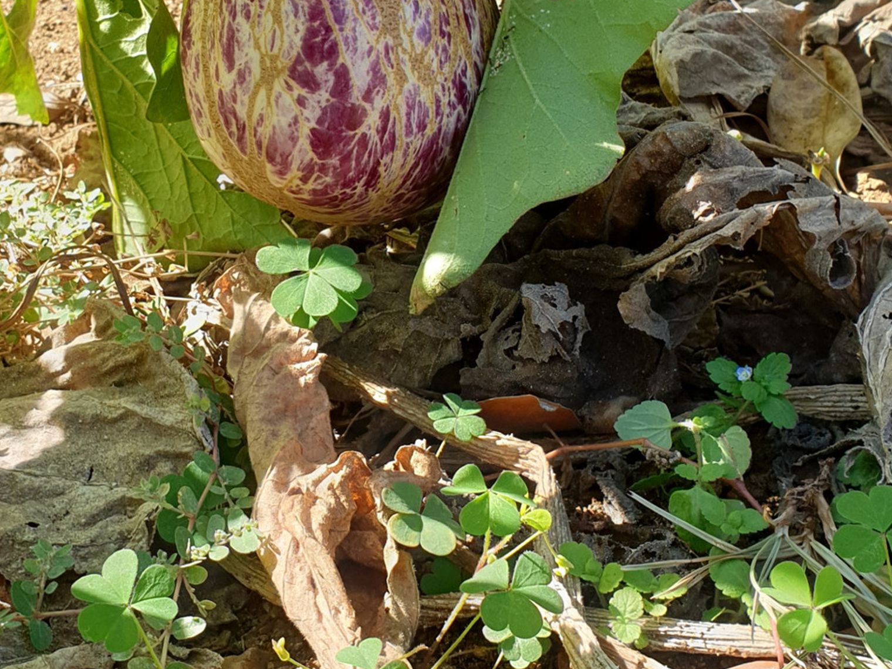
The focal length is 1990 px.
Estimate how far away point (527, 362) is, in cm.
70.6
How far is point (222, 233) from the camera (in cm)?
77.6
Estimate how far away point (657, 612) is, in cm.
61.6
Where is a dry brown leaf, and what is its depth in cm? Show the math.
Position in the image: (308, 486)
Opposite edges: (235, 268), (360, 639)
Apparent size = √((360 - 235)² + (639 - 268)²) = 391 px
Actual size ≈ 12.5 cm
Depth = focal length × actual size / apparent size = 1990 × 12.5 / 391 = 63.6 cm
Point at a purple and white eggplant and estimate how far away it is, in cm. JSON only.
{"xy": [331, 24], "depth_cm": 65.8}
